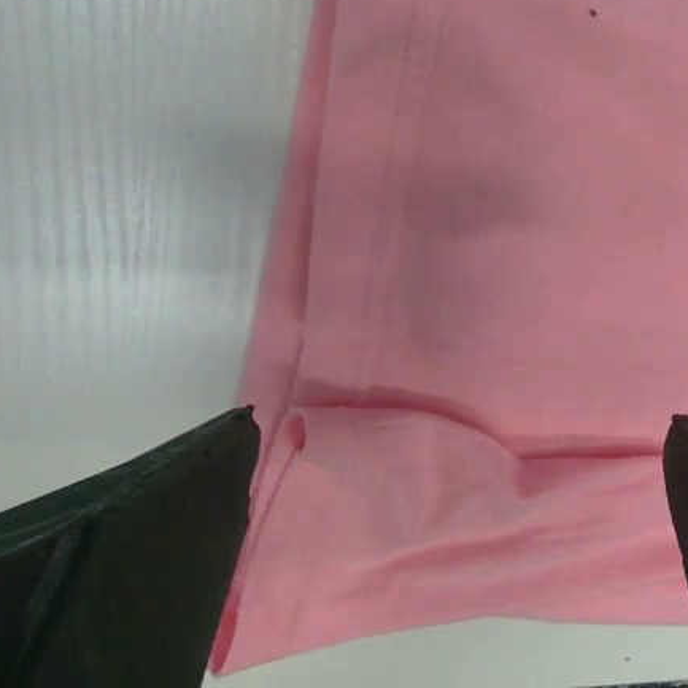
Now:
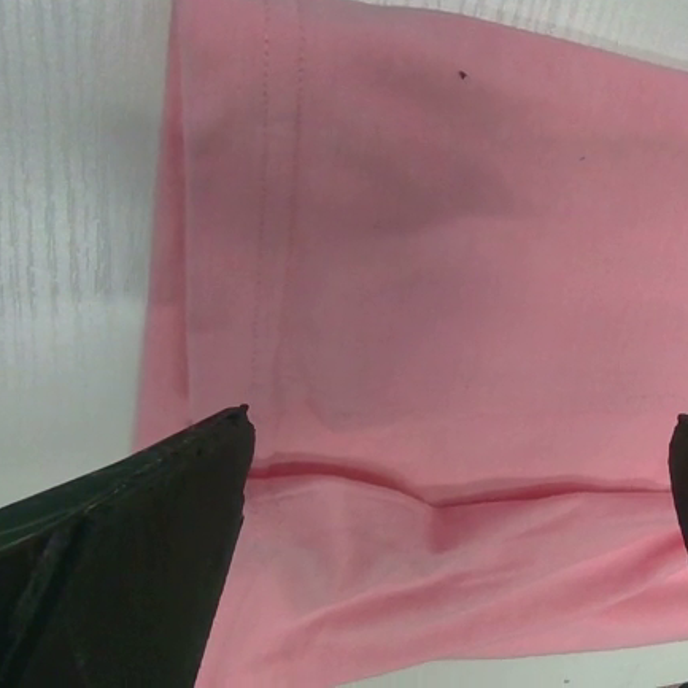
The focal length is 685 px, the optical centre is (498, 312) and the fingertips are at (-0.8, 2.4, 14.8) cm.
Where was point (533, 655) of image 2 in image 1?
[600, 623]
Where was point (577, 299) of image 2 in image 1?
[677, 254]
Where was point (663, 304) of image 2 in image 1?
out of view
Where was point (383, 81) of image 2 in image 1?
[520, 13]
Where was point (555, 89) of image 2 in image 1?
[676, 35]
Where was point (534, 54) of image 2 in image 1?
[658, 0]
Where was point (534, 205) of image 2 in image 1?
[645, 153]
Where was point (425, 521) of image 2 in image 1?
[511, 467]
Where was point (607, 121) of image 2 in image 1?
out of view
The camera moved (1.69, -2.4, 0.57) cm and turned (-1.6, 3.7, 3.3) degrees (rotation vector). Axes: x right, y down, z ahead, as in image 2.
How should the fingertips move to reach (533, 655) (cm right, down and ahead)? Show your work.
In image 1: (600, 623)
Lens distortion: small
With the camera's turn undone = (600, 623) rotated by (1.6, -3.7, -3.3) degrees = (571, 593)
Shift in y = 593 - 655 = -62 px
Pixels from centre = 593 - 312 = 281 px
Depth = (focal length * move down - pixels from centre * move ahead) / shift = (685 * (-2.4) - 281 * 0.57) / (-62) = (-1644 - 160.17) / (-62) = -1804.17 / (-62) = 29.1 cm
Right of the camera = (x - centre x) * depth / focal length = (533 - 498) * 29.1 / 685 = 1.5 cm
Down from the camera = (y - centre y) * depth / focal length = (655 - 312) * 29.1 / 685 = 14.6 cm
Offset = (right, down, depth) - fingertips = (1.5, 14.6, 29.1) - (-0.8, 2.4, 14.8) = (2.3, 12.2, 14.3) cm
Between the fingers? no
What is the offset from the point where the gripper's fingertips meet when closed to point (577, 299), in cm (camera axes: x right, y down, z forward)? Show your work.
In image 1: (677, 254)
Lens distortion: small
With the camera's turn undone = (677, 254) rotated by (1.6, -3.7, -3.3) degrees = (627, 227)
Shift in y = 227 - 299 = -72 px
Pixels from centre = 227 - 312 = -85 px
Depth = (focal length * move down - pixels from centre * move ahead) / shift = (685 * (-2.4) - (-85) * 0.57) / (-72) = (-1644 - (-48.45)) / (-72) = -1595.55 / (-72) = 22.2 cm
Right of the camera = (x - centre x) * depth / focal length = (577 - 498) * 22.2 / 685 = 2.6 cm
Down from the camera = (y - centre y) * depth / focal length = (299 - 312) * 22.2 / 685 = -0.4 cm
Offset = (right, down, depth) - fingertips = (2.6, -0.4, 22.2) - (-0.8, 2.4, 14.8) = (3.4, -2.8, 7.4) cm
Between the fingers? no
